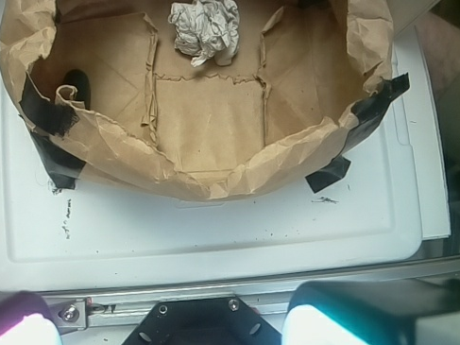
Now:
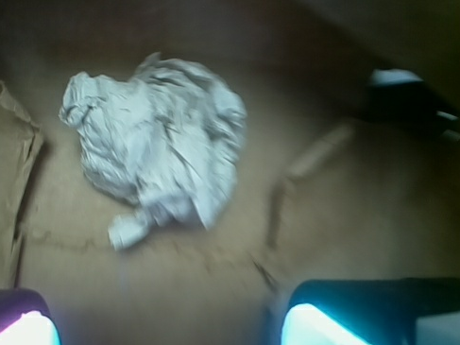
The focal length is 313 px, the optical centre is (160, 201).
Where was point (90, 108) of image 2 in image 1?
[180, 13]
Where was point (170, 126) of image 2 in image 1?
[210, 16]
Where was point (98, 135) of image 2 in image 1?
[184, 22]
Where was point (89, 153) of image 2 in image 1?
[180, 33]
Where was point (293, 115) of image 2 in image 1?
[264, 12]
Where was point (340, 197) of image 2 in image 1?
[291, 44]
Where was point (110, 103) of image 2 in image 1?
[187, 10]
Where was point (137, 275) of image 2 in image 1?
[203, 88]
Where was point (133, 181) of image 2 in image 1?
[199, 38]
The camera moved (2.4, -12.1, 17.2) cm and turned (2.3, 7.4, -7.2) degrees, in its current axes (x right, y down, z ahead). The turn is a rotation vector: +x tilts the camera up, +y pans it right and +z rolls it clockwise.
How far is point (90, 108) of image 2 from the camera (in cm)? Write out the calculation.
In image 1: (180, 13)
Lens distortion: too large to triangulate
Estimated depth ≈ 9.7 cm
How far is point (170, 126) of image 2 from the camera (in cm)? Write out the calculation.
In image 1: (210, 16)
Lens distortion: too large to triangulate
Estimated depth ≈ 10.1 cm
